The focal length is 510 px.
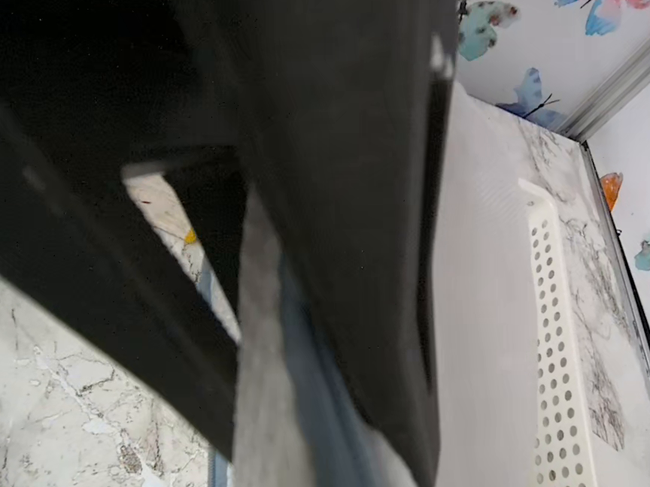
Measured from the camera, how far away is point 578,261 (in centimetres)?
61.1

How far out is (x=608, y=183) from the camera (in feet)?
2.390

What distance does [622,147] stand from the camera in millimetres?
713

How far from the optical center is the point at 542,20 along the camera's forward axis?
0.667m

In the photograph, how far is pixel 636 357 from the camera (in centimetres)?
56.7

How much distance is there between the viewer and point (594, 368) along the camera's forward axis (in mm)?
530

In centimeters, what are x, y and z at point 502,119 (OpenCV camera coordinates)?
(24.9, -16.0, 68.6)

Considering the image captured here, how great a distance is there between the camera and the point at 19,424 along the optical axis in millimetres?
332

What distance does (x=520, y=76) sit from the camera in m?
0.737

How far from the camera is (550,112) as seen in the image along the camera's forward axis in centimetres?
78.0

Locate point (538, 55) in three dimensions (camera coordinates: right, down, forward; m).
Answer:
(0.309, -0.251, 0.708)
